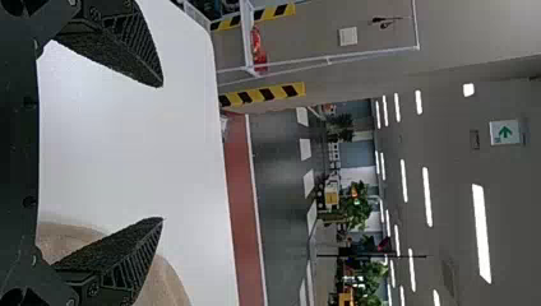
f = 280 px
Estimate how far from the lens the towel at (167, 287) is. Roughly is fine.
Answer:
36 cm
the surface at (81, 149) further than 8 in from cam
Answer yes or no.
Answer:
Yes
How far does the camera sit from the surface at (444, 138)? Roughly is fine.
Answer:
468 cm
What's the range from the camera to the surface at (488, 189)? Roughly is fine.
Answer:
337 cm
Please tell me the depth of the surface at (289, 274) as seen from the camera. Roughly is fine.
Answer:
448 cm
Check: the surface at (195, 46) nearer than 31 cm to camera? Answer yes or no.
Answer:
No
